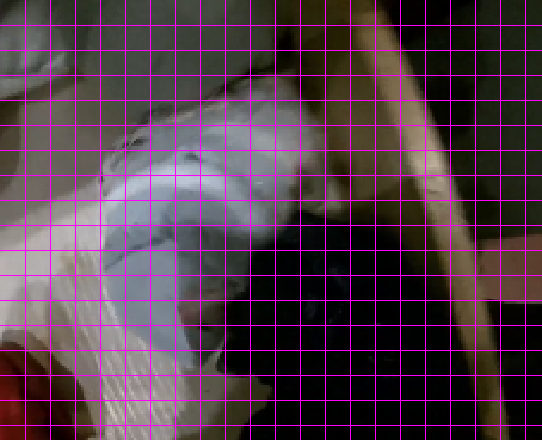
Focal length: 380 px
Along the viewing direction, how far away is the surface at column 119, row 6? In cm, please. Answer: I'd estimate 11.4 cm.
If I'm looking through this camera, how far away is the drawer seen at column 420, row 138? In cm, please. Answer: 9.0 cm.
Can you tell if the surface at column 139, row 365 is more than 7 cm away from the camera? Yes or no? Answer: Yes.
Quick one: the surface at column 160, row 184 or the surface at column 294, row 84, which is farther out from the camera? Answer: The surface at column 294, row 84 is more distant.
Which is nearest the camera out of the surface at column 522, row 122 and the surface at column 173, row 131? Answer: The surface at column 173, row 131 is closer to the camera.
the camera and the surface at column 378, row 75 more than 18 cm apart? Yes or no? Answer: No.
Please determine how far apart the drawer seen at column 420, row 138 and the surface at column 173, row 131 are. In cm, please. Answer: Just about 8.0 cm.
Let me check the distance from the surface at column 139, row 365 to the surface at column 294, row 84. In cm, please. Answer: My estimate is 13.2 cm.
